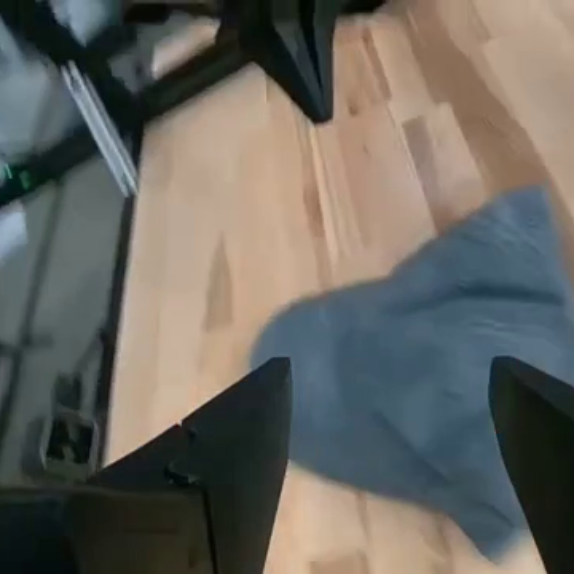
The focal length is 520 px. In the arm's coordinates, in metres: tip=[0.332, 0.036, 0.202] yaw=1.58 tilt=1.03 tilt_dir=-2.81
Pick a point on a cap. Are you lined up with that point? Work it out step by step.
Cap: pixel (421, 375)
Going straight down, the gripper lands at: (563, 523)
Gap right in the picture ~ -0.045 m
Gap up in the picture ~ 0.064 m
Picture right, in the arm's axes = (cos(yaw), sin(yaw)) = (cos(1.58), sin(1.58)) = (-0.009, 1.000)
Picture up, in the arm's axes = (-sin(yaw), cos(yaw)) = (-1.000, -0.009)
Move = gap right * picture right + gap up * picture up = -0.045 * (-0.009, 1.000) + 0.064 * (-1.000, -0.009) = (-0.064, -0.046) m
Goal = tip + move = (0.332, 0.036) + (-0.064, -0.046) = (0.268, -0.010) m
Length of the move = sqrt((-0.064)**2 + (-0.046)**2) = 0.079 m
Lined up (within 0.02 m)? 0.079 >= 0.02, so no
